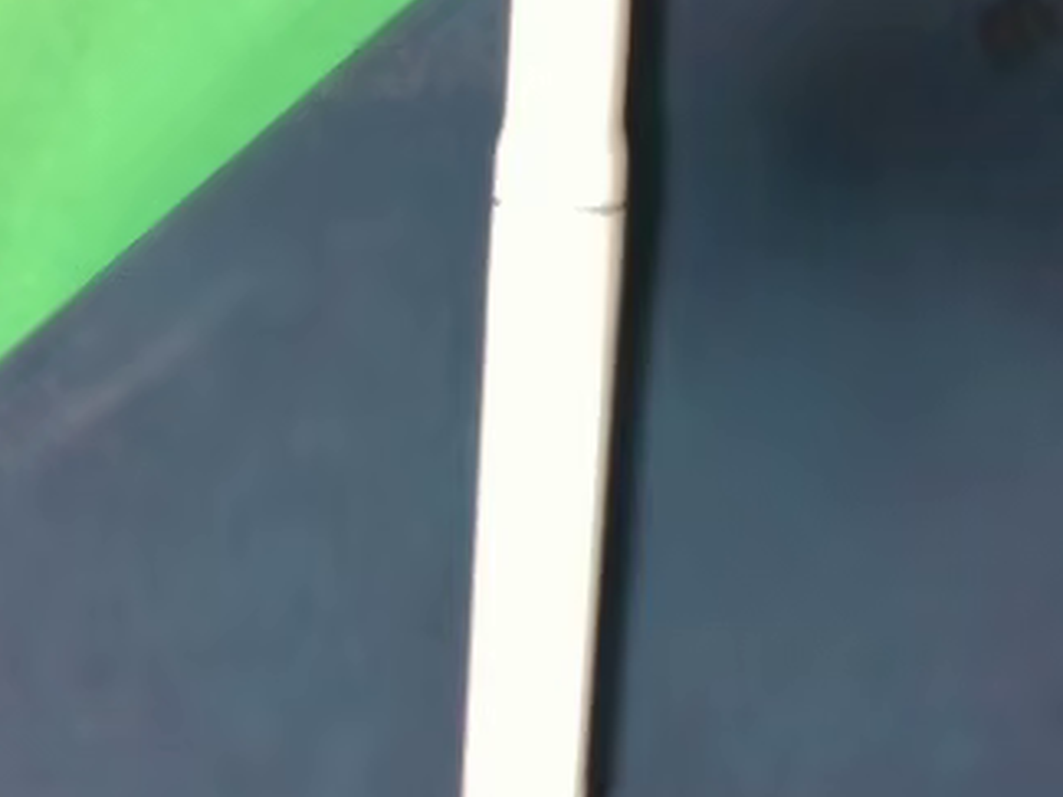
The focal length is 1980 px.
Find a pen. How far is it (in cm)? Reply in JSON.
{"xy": [556, 218], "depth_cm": 25.5}
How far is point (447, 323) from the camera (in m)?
0.272
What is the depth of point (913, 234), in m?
0.267
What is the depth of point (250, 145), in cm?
26.8
